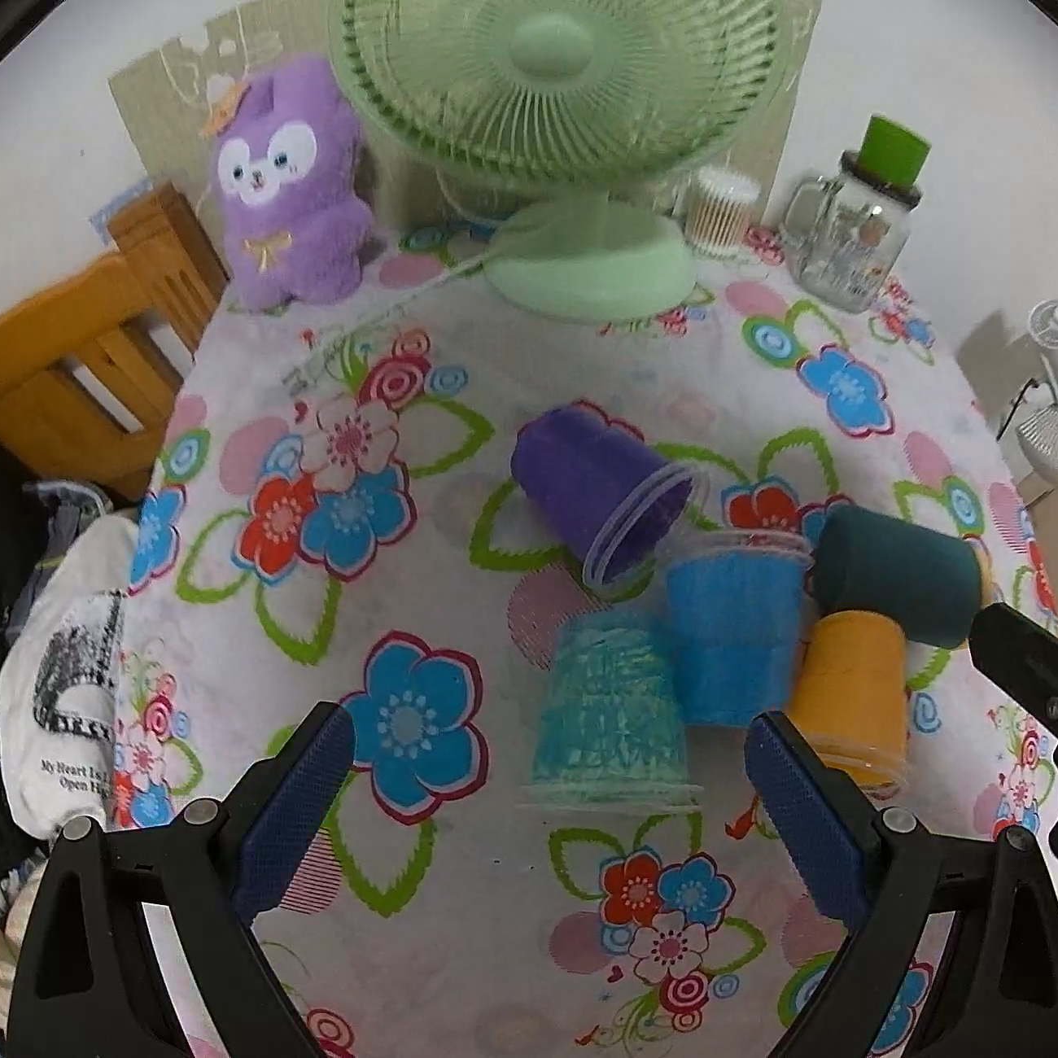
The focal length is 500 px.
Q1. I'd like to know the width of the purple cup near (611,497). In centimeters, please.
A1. Best guess: 5.9 centimeters.

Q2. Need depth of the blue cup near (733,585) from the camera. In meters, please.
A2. It's about 0.193 meters away.

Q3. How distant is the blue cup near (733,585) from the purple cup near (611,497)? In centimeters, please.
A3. Roughly 6.3 centimeters in a straight line.

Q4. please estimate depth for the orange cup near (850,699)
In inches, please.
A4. Close to 7.1 inches.

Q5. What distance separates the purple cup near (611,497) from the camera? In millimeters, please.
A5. The camera is 208 millimeters from the purple cup near (611,497).

